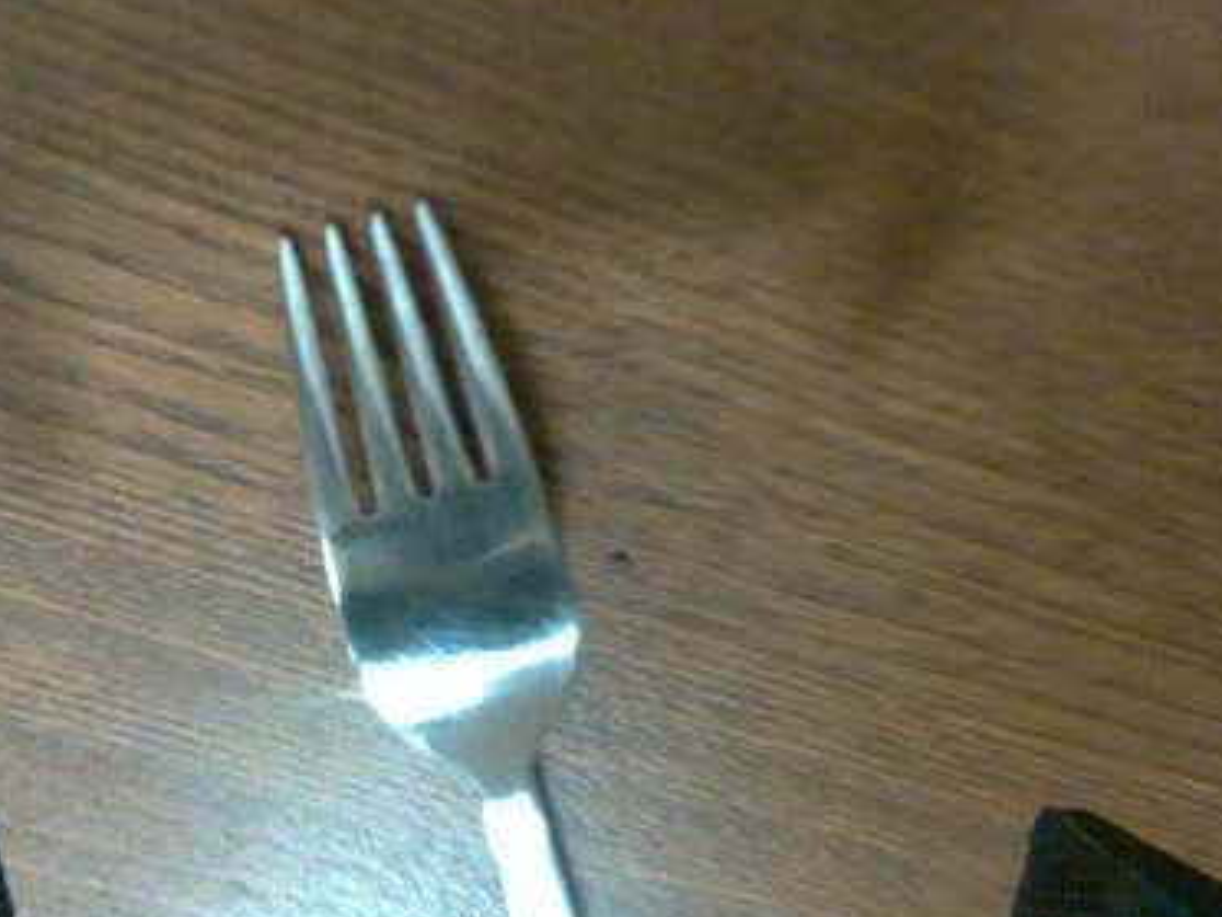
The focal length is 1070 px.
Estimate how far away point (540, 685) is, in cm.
13.0
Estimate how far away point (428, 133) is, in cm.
12.6
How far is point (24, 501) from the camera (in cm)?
12.8
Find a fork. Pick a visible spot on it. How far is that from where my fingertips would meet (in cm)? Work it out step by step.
Where the fingertips would meet: at (497, 861), depth ≈ 9.5 cm
Fork: at (448, 566), depth ≈ 12.3 cm
Ahead = object depth - fingertip depth = 12.3 - 9.5 = 2.8 cm
Right of the fingertips ≈ -0.6 cm
Down from the fingertips ≈ -2.4 cm
Total distance = √(ahead² + right² + down²) = √(2.8² + (-0.6)² + (-2.4)²) = 3.7 cm
